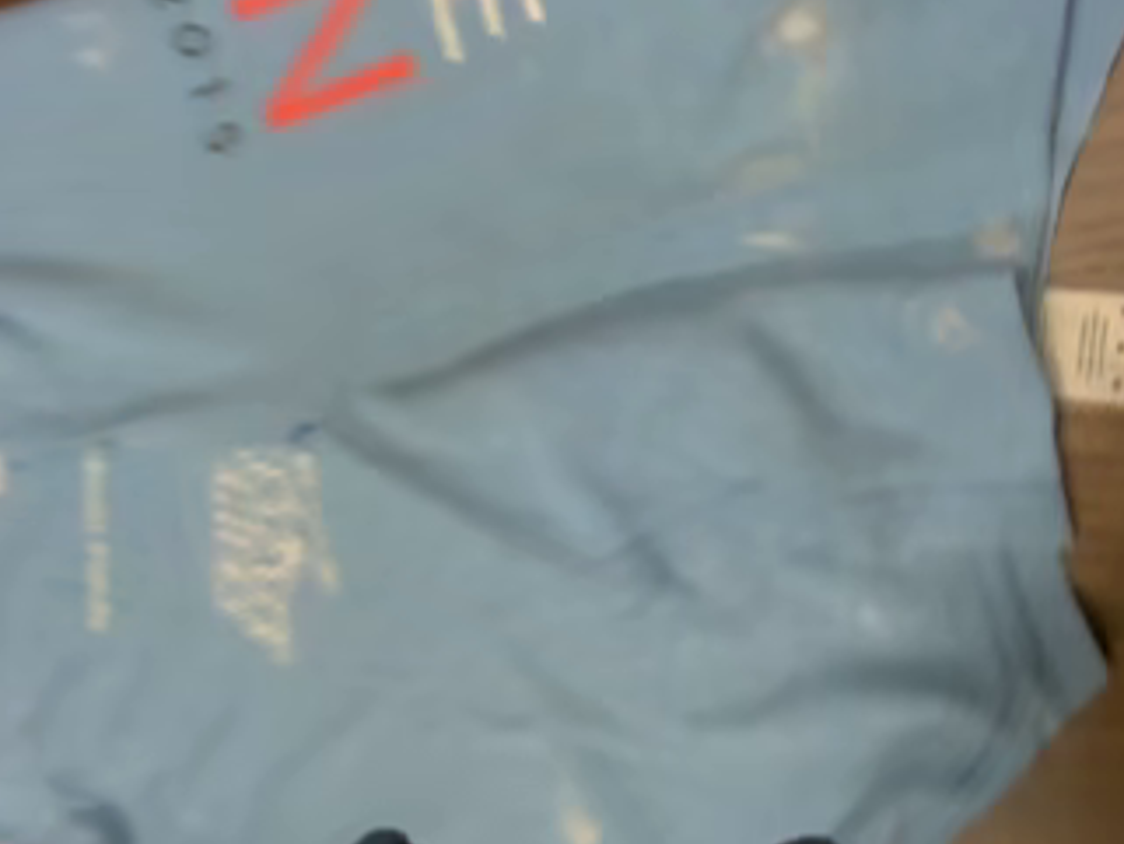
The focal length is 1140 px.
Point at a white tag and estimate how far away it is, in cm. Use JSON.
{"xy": [1097, 320], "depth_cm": 27.0}
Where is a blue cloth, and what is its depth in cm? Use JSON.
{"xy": [271, 411], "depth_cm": 37.6}
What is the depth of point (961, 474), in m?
0.287
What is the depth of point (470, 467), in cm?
34.6
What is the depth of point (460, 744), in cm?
36.1
